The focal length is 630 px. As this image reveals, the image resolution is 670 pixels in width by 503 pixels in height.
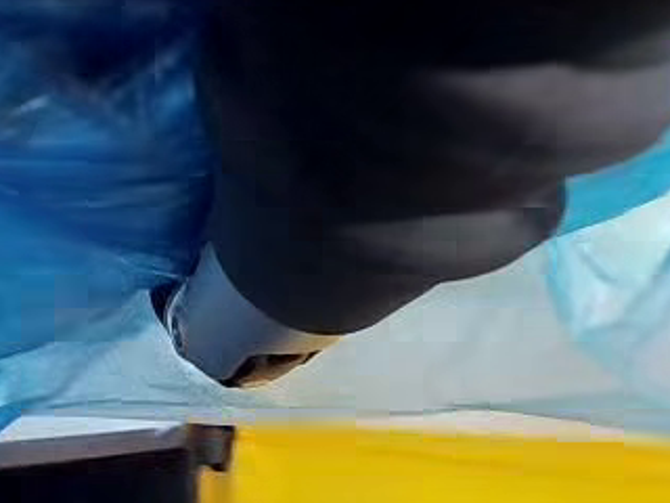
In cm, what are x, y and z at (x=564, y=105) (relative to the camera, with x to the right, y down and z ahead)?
(2.1, -1.4, 6.4)

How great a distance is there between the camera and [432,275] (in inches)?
3.39

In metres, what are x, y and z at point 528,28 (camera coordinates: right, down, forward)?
(0.016, -0.019, 0.057)

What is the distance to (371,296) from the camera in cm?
8.9

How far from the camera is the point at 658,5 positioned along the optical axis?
0.057m

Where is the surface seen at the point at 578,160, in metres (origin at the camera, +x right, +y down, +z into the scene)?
(0.025, -0.009, 0.071)

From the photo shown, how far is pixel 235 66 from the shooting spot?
0.232ft

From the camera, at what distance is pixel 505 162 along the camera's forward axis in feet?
0.221

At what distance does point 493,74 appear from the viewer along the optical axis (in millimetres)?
60

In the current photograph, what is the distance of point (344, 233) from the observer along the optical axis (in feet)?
0.264

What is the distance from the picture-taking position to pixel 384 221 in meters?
0.078

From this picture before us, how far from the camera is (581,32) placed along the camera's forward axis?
5.8cm
